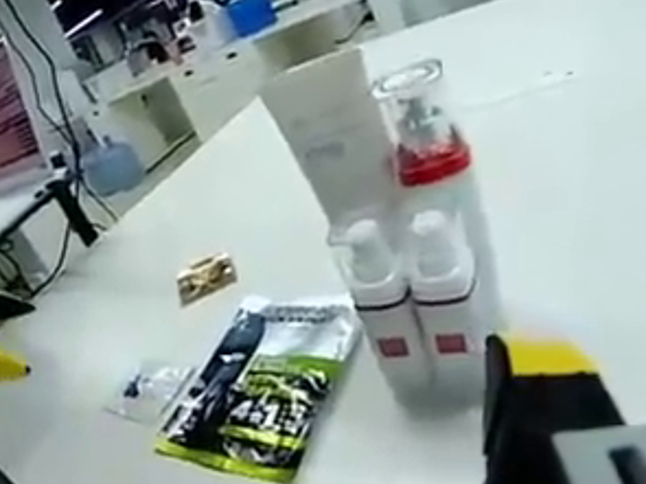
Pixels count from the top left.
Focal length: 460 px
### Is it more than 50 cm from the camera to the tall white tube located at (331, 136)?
no

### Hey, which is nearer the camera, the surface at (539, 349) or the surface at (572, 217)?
the surface at (539, 349)

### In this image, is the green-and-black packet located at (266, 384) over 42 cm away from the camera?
no

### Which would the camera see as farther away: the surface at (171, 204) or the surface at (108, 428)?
the surface at (171, 204)

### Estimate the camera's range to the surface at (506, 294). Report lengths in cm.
29.3 cm

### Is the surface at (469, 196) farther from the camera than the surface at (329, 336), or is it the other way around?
the surface at (329, 336)

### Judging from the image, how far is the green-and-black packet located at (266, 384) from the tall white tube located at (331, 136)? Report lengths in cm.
17.3 cm

